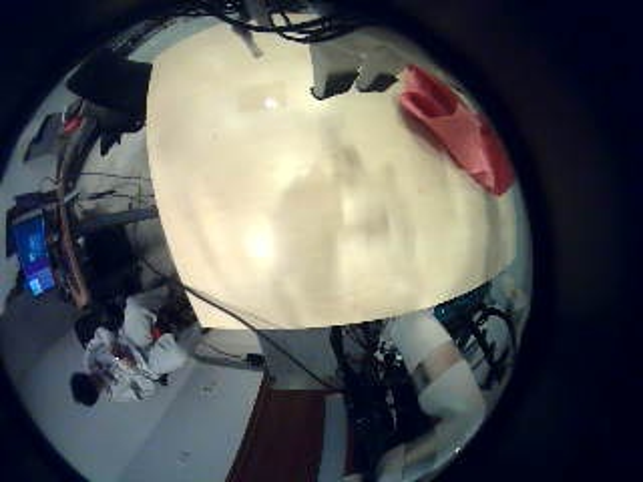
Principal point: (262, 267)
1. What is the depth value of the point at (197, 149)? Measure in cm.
It's 16.9 cm away.
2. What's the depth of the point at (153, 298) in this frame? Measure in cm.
Its depth is about 85.1 cm.
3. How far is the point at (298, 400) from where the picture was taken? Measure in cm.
Its depth is about 100.1 cm.
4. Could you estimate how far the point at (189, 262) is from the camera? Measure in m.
Looks like 0.241 m.
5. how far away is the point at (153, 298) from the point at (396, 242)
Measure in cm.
Looks like 116.4 cm.
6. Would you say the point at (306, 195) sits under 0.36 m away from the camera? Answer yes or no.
yes
